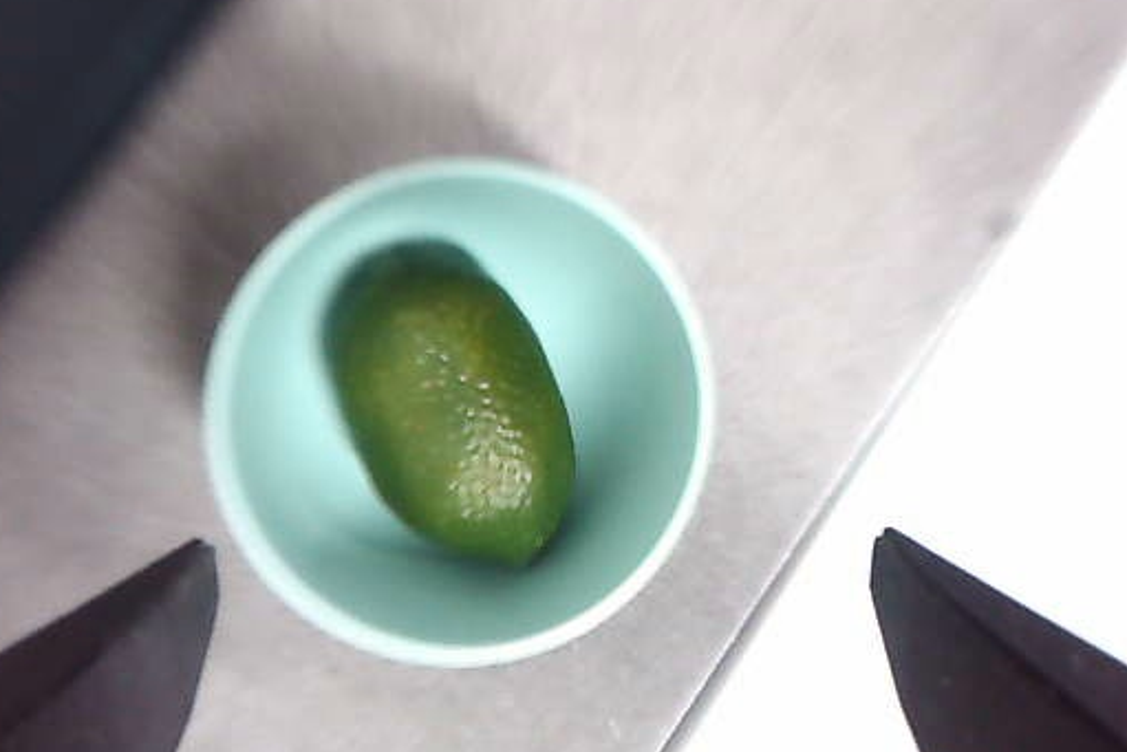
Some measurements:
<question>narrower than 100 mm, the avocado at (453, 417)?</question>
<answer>yes</answer>
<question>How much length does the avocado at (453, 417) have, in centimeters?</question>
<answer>8.8</answer>
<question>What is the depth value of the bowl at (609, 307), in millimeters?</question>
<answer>267</answer>
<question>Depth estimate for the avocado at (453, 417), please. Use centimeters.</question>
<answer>24.4</answer>
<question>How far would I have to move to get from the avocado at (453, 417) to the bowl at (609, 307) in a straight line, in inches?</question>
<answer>2.1</answer>
